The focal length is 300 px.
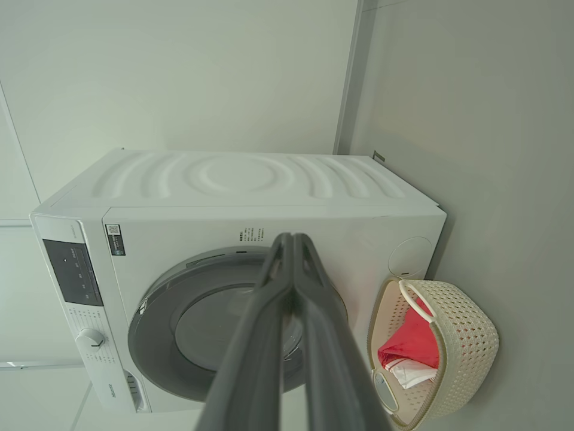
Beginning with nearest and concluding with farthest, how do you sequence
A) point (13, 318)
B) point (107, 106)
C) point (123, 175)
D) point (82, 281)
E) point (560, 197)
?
point (560, 197)
point (82, 281)
point (123, 175)
point (107, 106)
point (13, 318)

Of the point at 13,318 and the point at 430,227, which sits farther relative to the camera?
the point at 13,318

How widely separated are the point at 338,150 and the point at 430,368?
0.796 metres

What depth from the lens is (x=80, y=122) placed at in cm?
94.0

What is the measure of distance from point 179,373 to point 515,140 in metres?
0.827

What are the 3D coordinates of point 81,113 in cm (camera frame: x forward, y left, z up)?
(93.1, 65.7, 32.4)

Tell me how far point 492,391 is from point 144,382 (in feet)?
2.412

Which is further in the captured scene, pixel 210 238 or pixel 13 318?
pixel 13 318

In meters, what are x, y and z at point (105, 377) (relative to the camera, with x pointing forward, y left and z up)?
(0.646, 0.431, -0.382)

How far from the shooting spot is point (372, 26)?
3.069 ft

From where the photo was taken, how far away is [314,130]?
108.5 cm

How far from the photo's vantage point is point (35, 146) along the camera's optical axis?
947mm

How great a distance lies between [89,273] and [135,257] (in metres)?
0.098

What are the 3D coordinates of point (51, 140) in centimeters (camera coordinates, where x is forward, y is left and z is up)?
(94.9, 77.4, 24.5)

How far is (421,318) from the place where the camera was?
55.4cm

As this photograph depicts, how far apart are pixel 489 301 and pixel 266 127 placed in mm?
831

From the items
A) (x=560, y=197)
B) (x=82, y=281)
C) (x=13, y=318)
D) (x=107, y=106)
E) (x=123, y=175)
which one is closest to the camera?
(x=560, y=197)

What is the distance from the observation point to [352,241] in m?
0.586

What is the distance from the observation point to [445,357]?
0.452 m

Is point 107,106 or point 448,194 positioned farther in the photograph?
point 107,106

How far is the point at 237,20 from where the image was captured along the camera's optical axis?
893mm

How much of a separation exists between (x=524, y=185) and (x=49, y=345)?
5.819ft

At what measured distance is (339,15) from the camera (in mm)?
930
